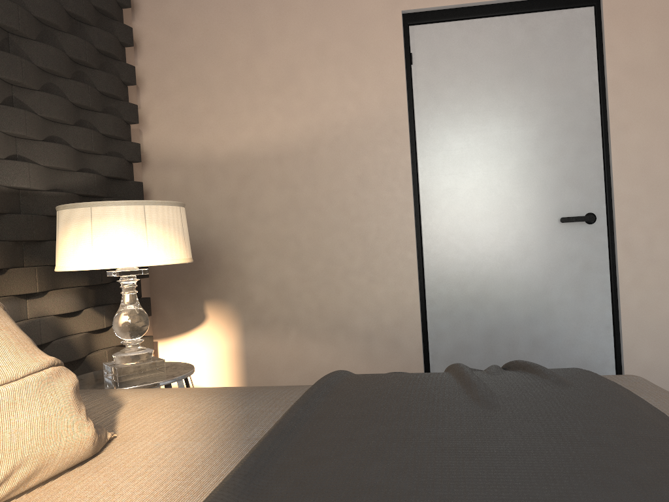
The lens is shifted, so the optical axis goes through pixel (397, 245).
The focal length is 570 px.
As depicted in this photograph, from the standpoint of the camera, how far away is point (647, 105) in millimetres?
2826

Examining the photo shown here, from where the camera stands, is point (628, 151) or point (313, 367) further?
point (313, 367)

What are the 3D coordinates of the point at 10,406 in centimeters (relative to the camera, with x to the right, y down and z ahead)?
(-46, 19, 68)

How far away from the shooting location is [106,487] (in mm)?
739

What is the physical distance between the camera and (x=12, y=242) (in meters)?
2.12

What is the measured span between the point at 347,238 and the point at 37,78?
4.97 ft

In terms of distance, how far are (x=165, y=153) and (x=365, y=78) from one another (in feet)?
3.82

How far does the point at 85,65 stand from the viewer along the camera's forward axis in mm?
2621

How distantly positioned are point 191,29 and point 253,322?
1612mm

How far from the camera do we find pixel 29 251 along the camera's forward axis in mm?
2214

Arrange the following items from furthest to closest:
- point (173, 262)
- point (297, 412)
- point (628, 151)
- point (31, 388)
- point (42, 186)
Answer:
point (628, 151) → point (42, 186) → point (173, 262) → point (297, 412) → point (31, 388)

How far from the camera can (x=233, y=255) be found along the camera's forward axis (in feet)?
10.1

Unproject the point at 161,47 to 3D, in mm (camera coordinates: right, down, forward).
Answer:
(-1285, -1075, 3122)

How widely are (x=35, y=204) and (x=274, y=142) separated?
117 cm

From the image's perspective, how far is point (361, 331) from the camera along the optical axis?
3.02 metres

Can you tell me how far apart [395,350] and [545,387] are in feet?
6.45

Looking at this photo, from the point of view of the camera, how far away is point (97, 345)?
260cm

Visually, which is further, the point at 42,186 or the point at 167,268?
the point at 167,268

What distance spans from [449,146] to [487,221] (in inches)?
17.1

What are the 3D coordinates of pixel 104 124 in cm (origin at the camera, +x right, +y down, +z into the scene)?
(-137, -57, 270)

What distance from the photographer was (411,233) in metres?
2.98

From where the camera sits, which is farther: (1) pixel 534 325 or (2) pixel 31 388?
(1) pixel 534 325

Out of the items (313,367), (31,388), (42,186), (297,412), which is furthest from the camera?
(313,367)
